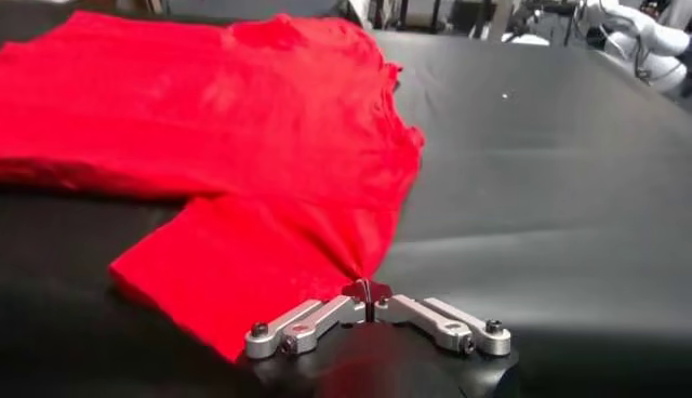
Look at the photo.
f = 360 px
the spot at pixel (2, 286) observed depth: 8.3 inches
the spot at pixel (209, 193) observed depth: 10.2 inches
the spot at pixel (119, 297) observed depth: 8.4 inches
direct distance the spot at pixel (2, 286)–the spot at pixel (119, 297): 2.7 inches
